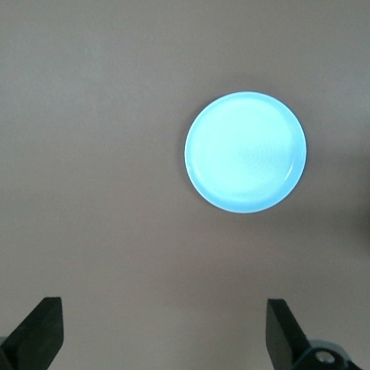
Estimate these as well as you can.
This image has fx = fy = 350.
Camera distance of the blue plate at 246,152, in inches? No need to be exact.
Approximately 21 inches.

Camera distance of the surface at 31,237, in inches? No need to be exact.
Approximately 23 inches.

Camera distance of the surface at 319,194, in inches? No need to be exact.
Approximately 22 inches.

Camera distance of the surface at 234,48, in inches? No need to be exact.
Approximately 21 inches.

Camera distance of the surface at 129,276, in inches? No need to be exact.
Approximately 23 inches.

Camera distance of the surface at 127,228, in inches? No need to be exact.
Approximately 23 inches.

